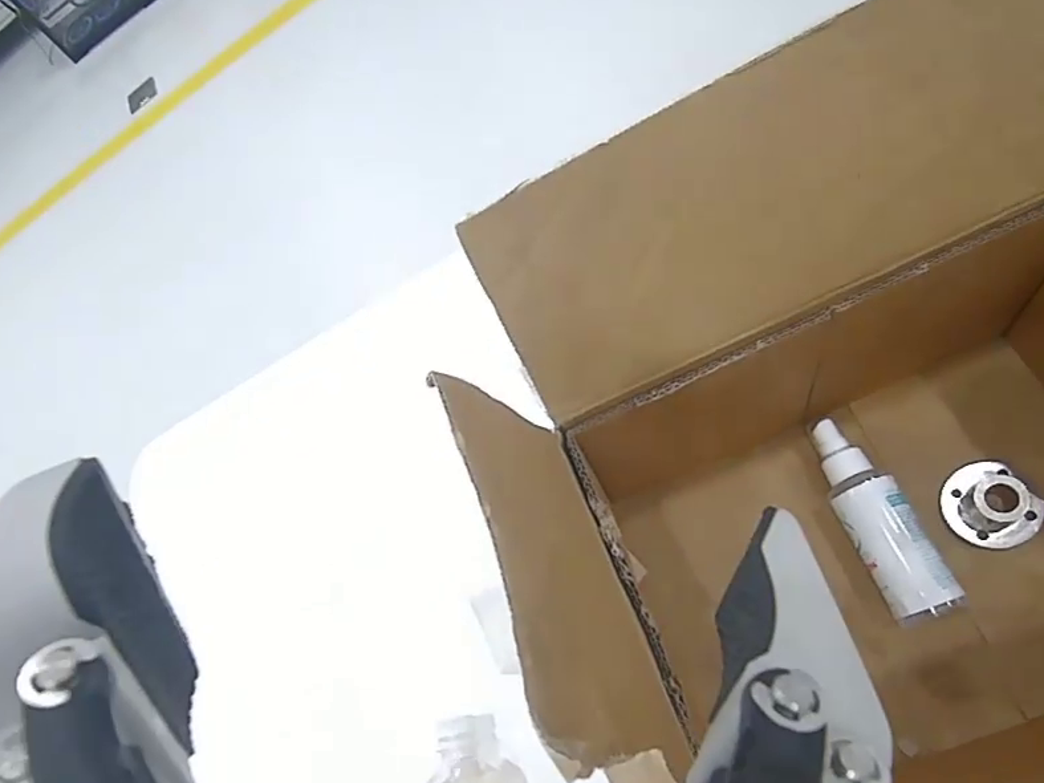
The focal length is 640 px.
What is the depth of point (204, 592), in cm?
61.0
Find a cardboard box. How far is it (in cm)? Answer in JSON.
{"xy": [905, 230], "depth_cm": 29.4}
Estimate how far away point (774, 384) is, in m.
0.37
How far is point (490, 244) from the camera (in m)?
0.30
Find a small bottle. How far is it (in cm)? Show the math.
Location: (917, 585)
Edges: (817, 423), (935, 615)
Span in pixels = √((935 - 817)² + (615 - 423)²) = 225 px
Actual span ≈ 13.7 cm
Distance from the camera = focal length · actual span / span in pixels = 640 · 13.7 / 225 = 39.0 cm
